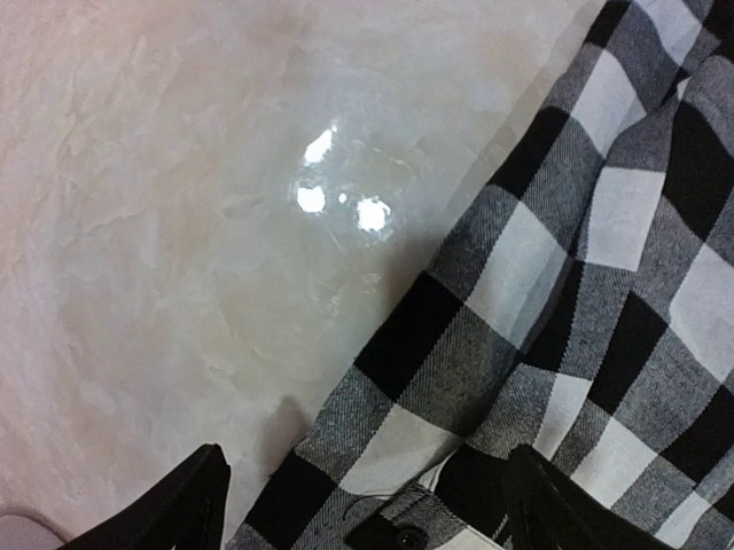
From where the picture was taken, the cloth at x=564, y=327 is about 11.7 cm away.
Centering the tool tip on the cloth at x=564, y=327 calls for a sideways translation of 6.6 cm right.
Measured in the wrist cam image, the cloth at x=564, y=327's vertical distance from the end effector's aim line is 2.0 cm up.
